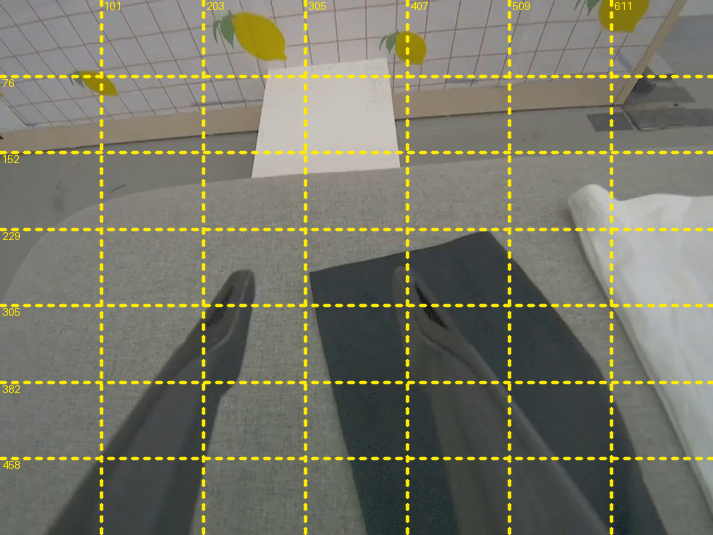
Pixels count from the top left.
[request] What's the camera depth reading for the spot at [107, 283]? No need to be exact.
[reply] approx. 0.22m
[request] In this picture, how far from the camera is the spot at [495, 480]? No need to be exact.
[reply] approx. 0.07m
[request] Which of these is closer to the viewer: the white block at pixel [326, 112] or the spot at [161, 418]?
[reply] the spot at [161, 418]
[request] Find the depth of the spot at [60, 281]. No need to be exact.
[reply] approx. 0.23m
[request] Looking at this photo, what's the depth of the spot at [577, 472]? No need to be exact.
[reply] approx. 0.16m
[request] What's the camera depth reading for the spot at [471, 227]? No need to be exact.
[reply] approx. 0.23m
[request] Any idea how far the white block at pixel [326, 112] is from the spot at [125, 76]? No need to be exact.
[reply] approx. 0.42m
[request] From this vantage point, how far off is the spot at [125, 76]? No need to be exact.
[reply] approx. 0.65m
